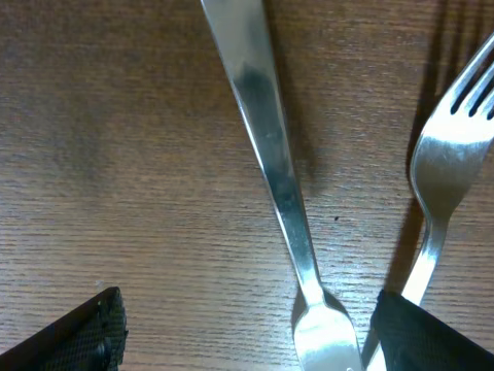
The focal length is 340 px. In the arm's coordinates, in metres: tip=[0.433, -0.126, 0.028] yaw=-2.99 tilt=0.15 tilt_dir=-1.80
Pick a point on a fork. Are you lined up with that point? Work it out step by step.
Fork: pixel (472, 111)
Going straight down, the gripper lands at: (244, 249)
Gap right in the image ~ 0.075 m
Gap up in the image ~ 0.052 m
Image right, in the arm's axes = (cos(yaw), sin(yaw)) = (cos(-2.99), sin(-2.99)) = (-0.989, -0.151)
Image up, in the arm's axes = (-sin(yaw), cos(yaw)) = (0.151, -0.989)
Move = gap right * image right + gap up * image up = 0.075 * (-0.989, -0.151) + 0.052 * (0.151, -0.989) = (-0.066, -0.063) m
Target = tip + move = (0.433, -0.126) + (-0.066, -0.063) = (0.367, -0.189) m
Distance to move = sqrt((-0.066)**2 + (-0.063)**2) = 0.091 m
Lined up (within 0.02 m)? 0.091 >= 0.02, so no
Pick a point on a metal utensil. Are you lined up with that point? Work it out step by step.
Metal utensil: pixel (324, 331)
Going straight down, the gripper lands at: (244, 249)
Gap right in the image ~ 0.033 m
Gap up in the image ~ -0.036 m
Image right, in the arm's axes = (cos(yaw), sin(yaw)) = (cos(-2.99), sin(-2.99)) = (-0.989, -0.151)
Image up, in the arm's axes = (-sin(yaw), cos(yaw)) = (0.151, -0.989)
Move = gap right * image right + gap up * image up = 0.033 * (-0.989, -0.151) + (-0.036) * (0.151, -0.989) = (-0.038, 0.031) m
Target = tip + move = (0.433, -0.126) + (-0.038, 0.031) = (0.395, -0.095) m
Distance to move = sqrt((-0.038)**2 + 0.031**2) = 0.049 m
Lined up (within 0.02 m)? 0.049 >= 0.02, so no
